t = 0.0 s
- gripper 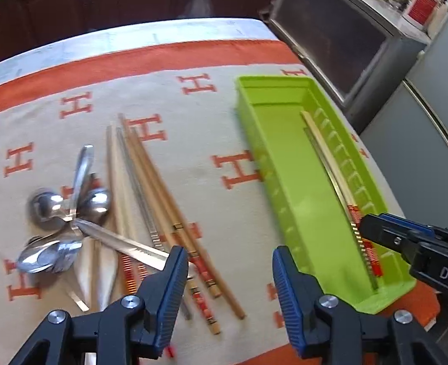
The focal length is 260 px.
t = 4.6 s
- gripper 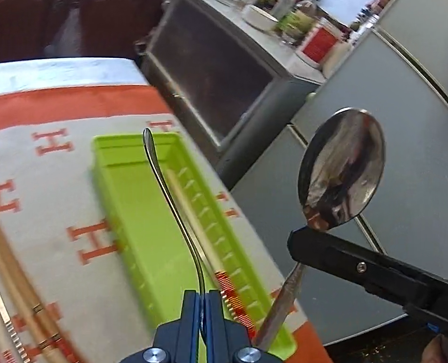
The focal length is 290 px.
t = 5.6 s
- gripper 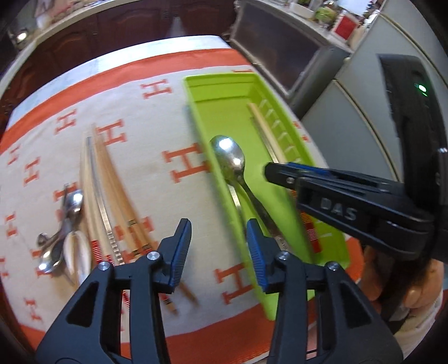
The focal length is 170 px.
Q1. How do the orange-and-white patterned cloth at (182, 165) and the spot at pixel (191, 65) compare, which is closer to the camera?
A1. The orange-and-white patterned cloth at (182, 165)

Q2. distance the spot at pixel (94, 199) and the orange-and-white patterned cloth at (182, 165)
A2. 121 mm

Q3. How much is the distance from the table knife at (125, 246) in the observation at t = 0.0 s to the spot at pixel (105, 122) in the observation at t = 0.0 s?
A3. 161 mm

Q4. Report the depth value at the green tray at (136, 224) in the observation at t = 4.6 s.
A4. 313 mm

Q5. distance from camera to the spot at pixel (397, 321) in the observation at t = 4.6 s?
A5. 591 mm

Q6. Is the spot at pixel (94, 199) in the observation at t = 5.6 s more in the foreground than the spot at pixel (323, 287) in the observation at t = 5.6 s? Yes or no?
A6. No

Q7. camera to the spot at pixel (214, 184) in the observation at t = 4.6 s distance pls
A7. 424 mm

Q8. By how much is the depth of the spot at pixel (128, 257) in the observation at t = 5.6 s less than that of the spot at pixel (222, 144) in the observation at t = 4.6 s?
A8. 694 mm

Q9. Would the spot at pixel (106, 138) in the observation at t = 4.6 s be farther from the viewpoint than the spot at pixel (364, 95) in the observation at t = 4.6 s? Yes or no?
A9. No

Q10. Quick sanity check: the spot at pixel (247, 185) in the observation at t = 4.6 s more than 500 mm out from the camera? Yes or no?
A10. Yes

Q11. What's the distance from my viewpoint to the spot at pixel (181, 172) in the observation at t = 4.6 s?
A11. 372 mm

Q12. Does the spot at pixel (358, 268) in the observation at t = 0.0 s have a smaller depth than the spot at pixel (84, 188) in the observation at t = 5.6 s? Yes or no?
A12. No

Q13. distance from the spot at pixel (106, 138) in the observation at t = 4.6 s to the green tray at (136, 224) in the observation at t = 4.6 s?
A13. 106 mm

